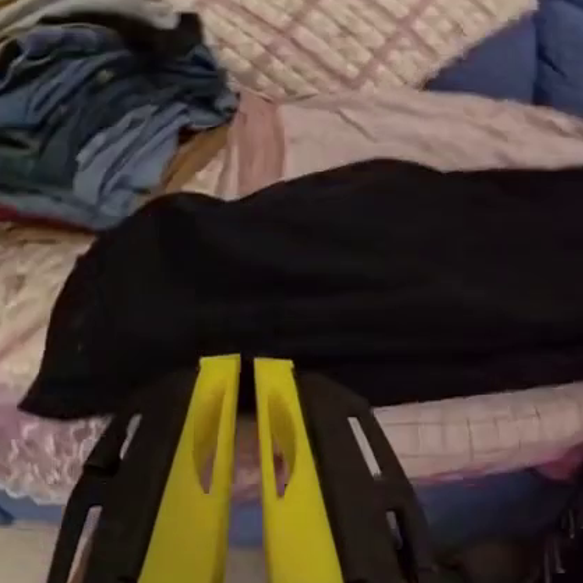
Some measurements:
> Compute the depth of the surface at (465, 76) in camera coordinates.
94.1 centimeters
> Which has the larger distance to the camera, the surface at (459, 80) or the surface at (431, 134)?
the surface at (459, 80)
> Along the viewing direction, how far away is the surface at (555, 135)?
90.6 centimeters
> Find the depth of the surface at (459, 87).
95.4 centimeters
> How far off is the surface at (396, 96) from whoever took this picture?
92.4 centimeters
